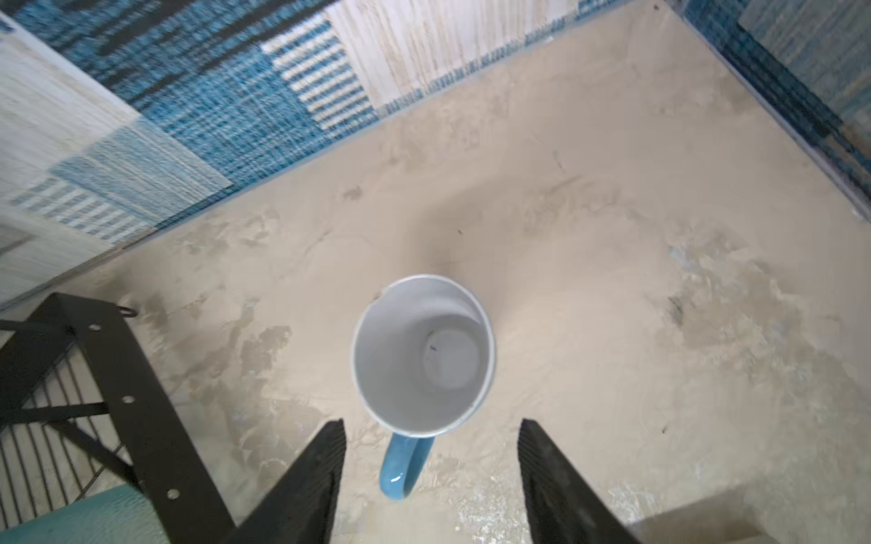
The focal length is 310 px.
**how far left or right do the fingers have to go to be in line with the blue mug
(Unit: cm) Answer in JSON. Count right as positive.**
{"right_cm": 0.4}

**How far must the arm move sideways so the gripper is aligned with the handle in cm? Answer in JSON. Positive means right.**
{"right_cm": -1.5}

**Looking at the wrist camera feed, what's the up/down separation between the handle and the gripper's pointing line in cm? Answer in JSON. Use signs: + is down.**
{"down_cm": 7.7}

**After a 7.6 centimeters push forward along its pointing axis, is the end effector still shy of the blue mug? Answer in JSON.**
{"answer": true}

